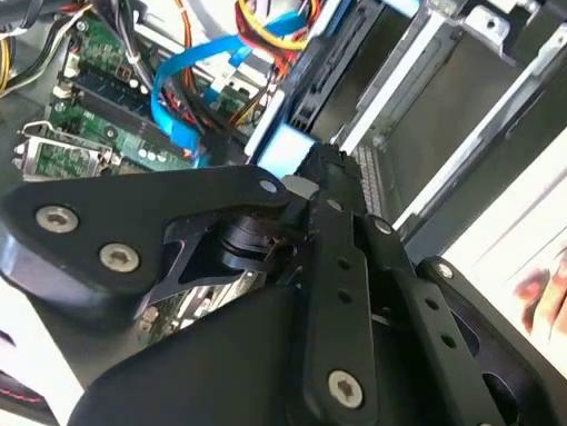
How much distance separates the camera from pixel (486, 181) in mm? Number only.
185
Which of these is closer to the viewer: pixel (344, 288) or pixel (546, 177)?
pixel (344, 288)
Range to pixel (81, 307) in mm? Number only.
67
Which sits in front relative to the camera, pixel (317, 135) or pixel (524, 176)?
pixel (317, 135)
